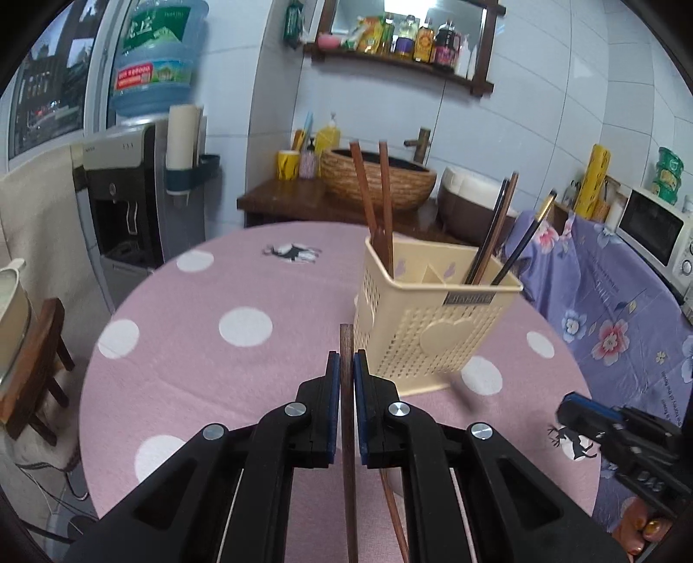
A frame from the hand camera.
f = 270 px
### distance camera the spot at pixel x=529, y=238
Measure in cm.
About 21.2 cm.

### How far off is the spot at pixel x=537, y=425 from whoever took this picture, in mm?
Close to 250 mm.

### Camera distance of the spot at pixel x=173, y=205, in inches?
Its depth is about 24.5 in.

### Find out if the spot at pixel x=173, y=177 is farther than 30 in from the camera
Nope.

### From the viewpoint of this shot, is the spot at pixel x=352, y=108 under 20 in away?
Nope.

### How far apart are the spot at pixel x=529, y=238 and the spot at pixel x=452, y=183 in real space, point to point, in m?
Around 0.519 m, point to point.

